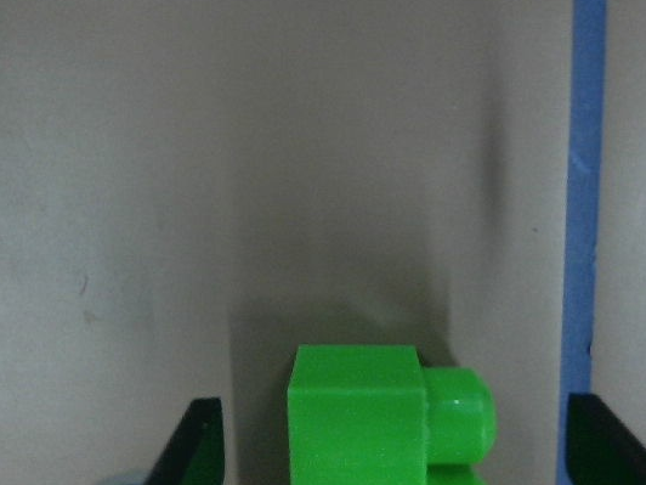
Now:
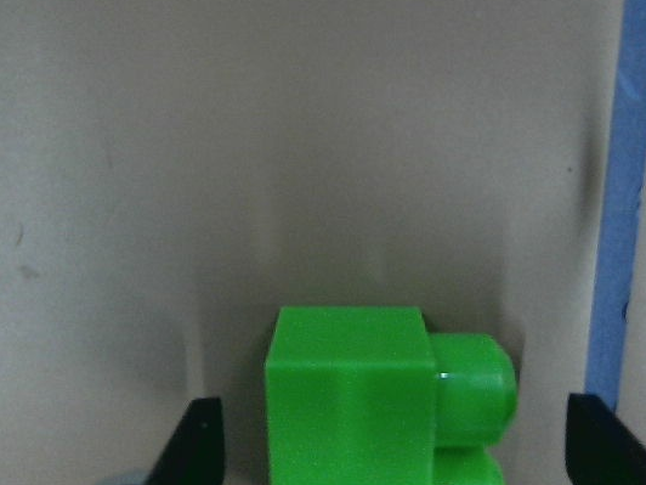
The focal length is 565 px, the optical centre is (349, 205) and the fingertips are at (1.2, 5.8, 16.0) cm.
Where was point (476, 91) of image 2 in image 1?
[455, 167]
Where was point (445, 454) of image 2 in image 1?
[436, 471]
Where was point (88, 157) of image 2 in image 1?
[142, 222]
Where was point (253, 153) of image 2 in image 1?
[275, 219]
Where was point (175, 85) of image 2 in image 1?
[214, 165]
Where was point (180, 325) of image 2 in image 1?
[215, 359]
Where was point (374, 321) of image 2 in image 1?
[376, 357]
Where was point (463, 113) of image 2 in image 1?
[445, 185]
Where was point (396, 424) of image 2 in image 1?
[394, 443]
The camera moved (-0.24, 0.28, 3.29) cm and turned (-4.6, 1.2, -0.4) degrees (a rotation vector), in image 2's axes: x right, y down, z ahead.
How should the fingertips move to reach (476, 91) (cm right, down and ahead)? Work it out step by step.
Same point in image 1: (455, 167)
Lens distortion: small
Without the rotation = (455, 167) rotated by (4.6, -1.2, 0.4) degrees = (444, 122)
Shift in x = 444 − 476 = -32 px
Pixels from centre = 444 − 349 = 95 px
Depth = (focal length × move right − pixels from centre × move ahead) / shift = (565 × (-0.24) − 95 × 3.29) / (-32) = (-135.6 − 312.55) / (-32) = -448.15 / (-32) = 14.0 cm
Right of the camera = (x − centre x) × depth / focal length = (476 − 349) × 14.0 / 565 = 3.1 cm
Down from the camera = (y − centre y) × depth / focal length = (91 − 205) × 14.0 / 565 = -2.8 cm
From the fingertips = (right, down, depth) − fingertips = (3.1, -2.8, 14.0) − (1.2, 5.8, 16.0) = (1.9, -8.6, -2.0) cm
Between the fingers? no
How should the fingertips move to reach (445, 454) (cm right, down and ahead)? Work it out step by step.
Same point in image 1: (436, 471)
Lens distortion: small
Without the rotation = (436, 471) rotated by (4.6, -1.2, 0.4) degrees = (420, 417)
Shift in y = 417 − 454 = -37 px
Pixels from centre = 417 − 205 = 212 px
Depth = (focal length × move down − pixels from centre × move ahead) / shift = (565 × 0.28 − 212 × 3.29) / (-37) = (158.2 − 697.48) / (-37) = -539.28 / (-37) = 14.6 cm
Right of the camera = (x − centre x) × depth / focal length = (445 − 349) × 14.6 / 565 = 2.5 cm
Down from the camera = (y − centre y) × depth / focal length = (454 − 205) × 14.6 / 565 = 6.4 cm
From the fingertips = (right, down, depth) − fingertips = (2.5, 6.4, 14.6) − (1.2, 5.8, 16.0) = (1.3, 0.6, -1.4) cm
Between the fingers? yes
